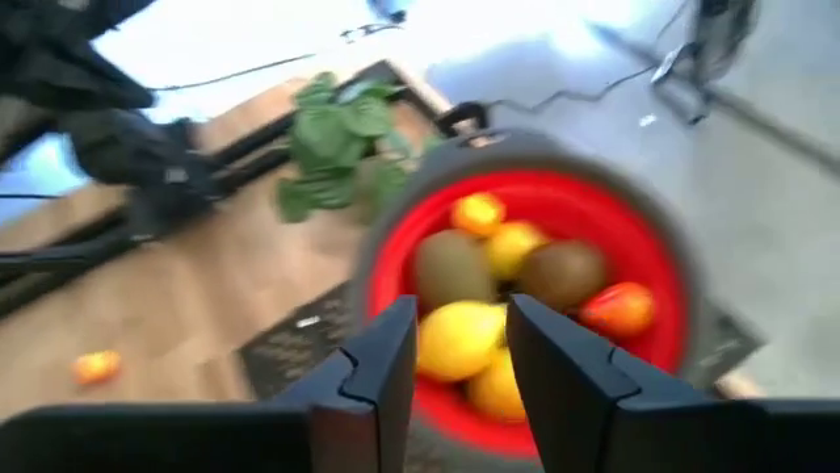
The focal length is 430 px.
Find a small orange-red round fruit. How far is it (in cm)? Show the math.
Location: (617, 313)
Edge pixels: (582, 310), (654, 310)
Span in the image = 654 − 582 = 72 px
Physical span ≈ 4.0 cm
Distance from the camera = focal length × physical span ÷ span in the image = 430 × 4.0 ÷ 72 = 23.9 cm
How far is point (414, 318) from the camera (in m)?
0.092
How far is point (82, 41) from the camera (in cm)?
31.9
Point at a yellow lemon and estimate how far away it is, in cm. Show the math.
Location: (462, 329)
Edge pixels: (461, 301), (461, 379)
Span in the image = 379 − 301 = 78 px
Physical span ≈ 4.4 cm
Distance from the camera = focal length × physical span ÷ span in the image = 430 × 4.4 ÷ 78 = 24.3 cm
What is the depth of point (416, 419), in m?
0.211
